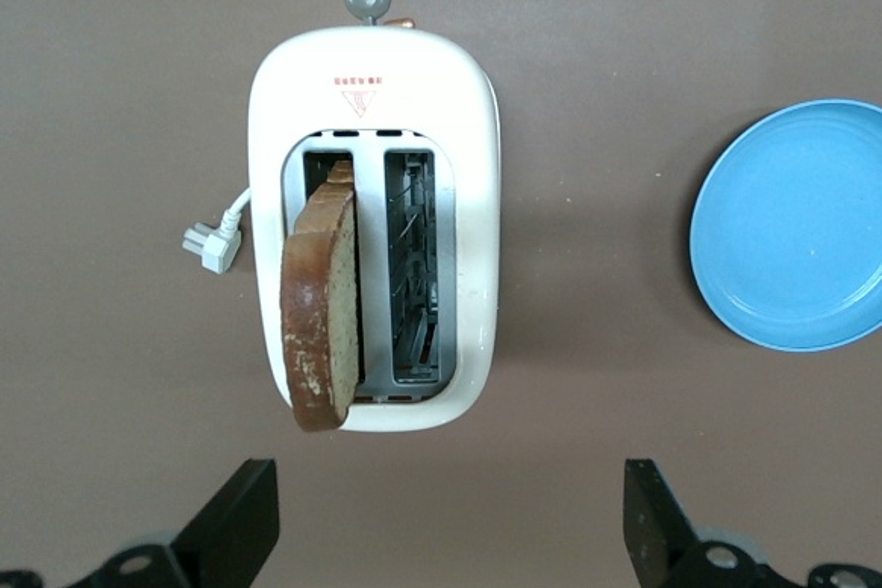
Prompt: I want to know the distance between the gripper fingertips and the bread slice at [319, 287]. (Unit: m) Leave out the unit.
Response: 0.108

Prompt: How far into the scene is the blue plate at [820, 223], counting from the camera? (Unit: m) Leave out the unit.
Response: 0.467

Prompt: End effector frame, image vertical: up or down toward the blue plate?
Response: up

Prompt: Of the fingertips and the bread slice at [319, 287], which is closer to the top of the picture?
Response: the bread slice at [319, 287]

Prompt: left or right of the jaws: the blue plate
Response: right

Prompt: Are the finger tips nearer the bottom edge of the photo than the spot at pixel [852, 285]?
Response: yes

